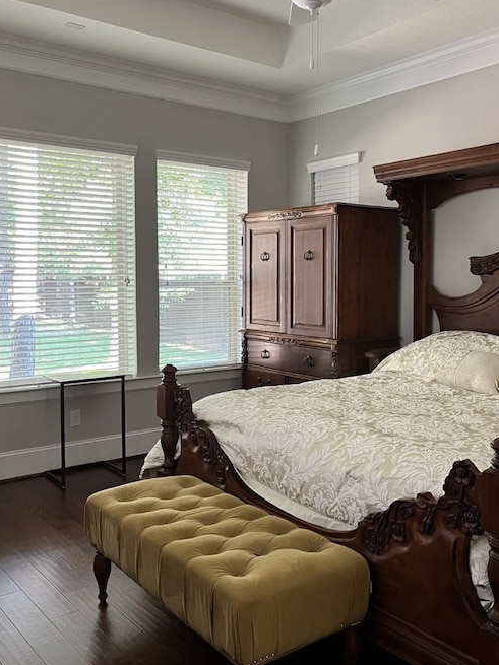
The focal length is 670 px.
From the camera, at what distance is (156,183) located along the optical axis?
4980 millimetres

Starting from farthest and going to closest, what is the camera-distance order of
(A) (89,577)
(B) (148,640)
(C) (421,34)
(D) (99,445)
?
(D) (99,445) → (C) (421,34) → (A) (89,577) → (B) (148,640)

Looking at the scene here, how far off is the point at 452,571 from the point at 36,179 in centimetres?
368

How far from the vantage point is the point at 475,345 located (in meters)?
3.78

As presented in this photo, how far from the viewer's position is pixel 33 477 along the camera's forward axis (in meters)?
4.55

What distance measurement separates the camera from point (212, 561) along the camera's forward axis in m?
2.09

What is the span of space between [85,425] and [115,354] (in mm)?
546

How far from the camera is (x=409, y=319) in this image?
471cm

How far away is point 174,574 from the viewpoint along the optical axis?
7.11 ft

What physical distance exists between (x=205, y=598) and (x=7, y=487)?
275cm

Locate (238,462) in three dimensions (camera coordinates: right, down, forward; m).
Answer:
(-0.05, 0.58, 2.99)

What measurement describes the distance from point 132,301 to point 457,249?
2.34m

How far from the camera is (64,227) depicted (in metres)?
4.62

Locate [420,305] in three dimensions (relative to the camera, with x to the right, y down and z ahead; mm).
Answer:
(1180, -190, 4561)

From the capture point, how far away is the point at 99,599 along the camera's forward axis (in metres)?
2.84

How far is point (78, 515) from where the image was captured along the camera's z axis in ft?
12.7

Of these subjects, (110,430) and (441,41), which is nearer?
(441,41)

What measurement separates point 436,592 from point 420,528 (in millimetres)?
189

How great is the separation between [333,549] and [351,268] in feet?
8.53

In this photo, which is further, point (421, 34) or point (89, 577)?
point (421, 34)

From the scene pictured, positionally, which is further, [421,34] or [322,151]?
[322,151]

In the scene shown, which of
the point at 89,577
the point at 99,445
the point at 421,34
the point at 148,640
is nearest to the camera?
the point at 148,640

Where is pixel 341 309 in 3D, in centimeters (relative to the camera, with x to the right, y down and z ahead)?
(62, -16, 445)
